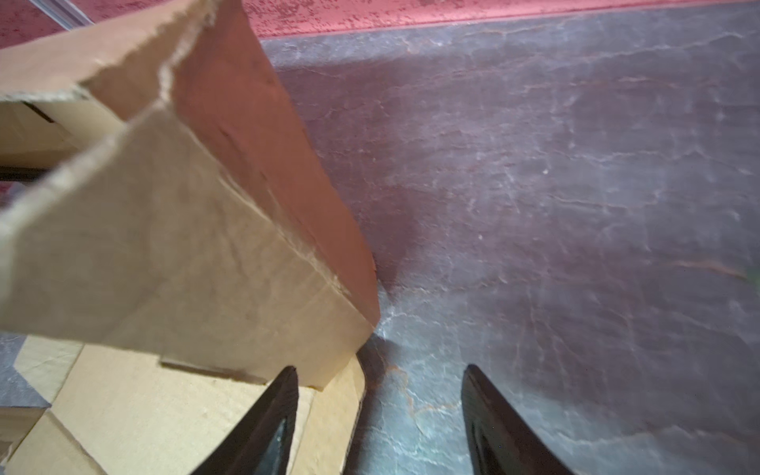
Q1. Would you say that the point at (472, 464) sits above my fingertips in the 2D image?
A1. no

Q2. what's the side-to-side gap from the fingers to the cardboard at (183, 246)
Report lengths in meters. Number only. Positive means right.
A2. -0.045

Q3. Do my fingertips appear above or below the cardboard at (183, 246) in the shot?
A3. below

